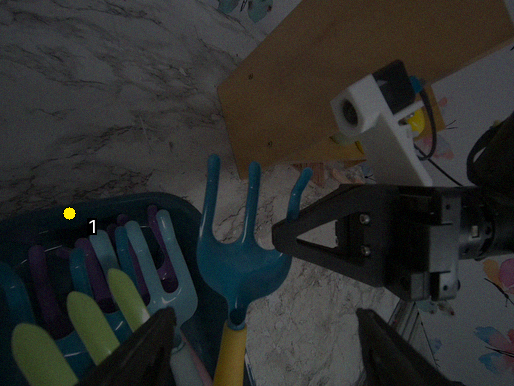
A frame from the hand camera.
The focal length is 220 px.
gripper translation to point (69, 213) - left 13.8 centimeters, up 0.9 centimeters and forward 6.9 centimeters
